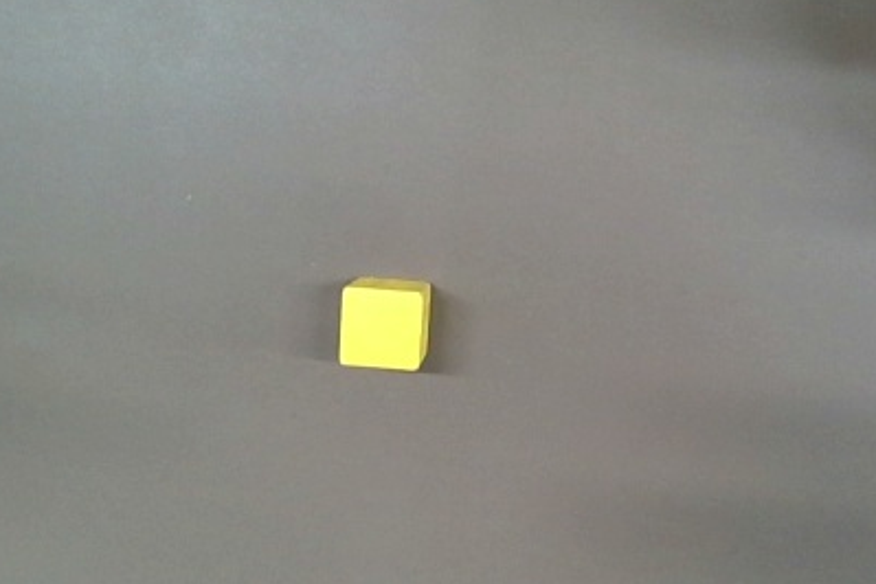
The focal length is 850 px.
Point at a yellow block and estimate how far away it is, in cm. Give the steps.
Pixel: (383, 310)
Endpoints: (340, 320), (428, 327)
Size in pixels = √((428 - 340)² + (327 - 320)²) = 88 px
True size ≈ 5.3 cm
Depth = focal length · true size / size in pixels = 850 · 5.3 / 88 = 51.2 cm
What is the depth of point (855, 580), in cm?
59.7
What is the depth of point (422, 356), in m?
0.532
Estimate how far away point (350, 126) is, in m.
0.545
